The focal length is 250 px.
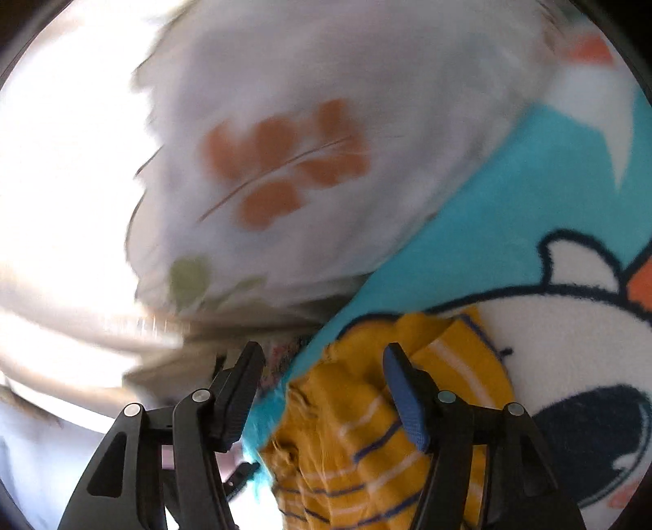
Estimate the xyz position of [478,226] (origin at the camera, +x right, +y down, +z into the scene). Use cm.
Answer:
(9.5, -3.2, 12.8)

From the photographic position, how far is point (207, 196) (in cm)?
10.9

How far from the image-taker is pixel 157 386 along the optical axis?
0.236 metres

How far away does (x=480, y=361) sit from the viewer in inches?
4.32

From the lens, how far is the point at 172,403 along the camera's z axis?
25.6 centimetres

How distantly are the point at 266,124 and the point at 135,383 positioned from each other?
29.5 cm

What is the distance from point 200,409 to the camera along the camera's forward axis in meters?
0.064

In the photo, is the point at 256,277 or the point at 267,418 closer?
the point at 256,277

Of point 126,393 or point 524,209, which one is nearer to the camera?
point 524,209

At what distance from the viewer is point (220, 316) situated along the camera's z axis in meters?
0.230

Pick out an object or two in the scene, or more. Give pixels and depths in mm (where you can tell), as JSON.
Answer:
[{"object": "sweater", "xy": [367, 428]}, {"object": "leaf-print pillow", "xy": [285, 163], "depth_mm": 105}]

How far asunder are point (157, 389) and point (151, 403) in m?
0.024

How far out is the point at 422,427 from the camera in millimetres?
61

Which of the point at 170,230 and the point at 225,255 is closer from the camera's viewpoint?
the point at 170,230

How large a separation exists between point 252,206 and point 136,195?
0.102 meters

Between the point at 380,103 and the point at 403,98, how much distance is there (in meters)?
0.012

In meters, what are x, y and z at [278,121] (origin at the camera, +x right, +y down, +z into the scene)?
(-0.018, -0.064, 0.086)

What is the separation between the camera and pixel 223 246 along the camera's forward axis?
0.139m
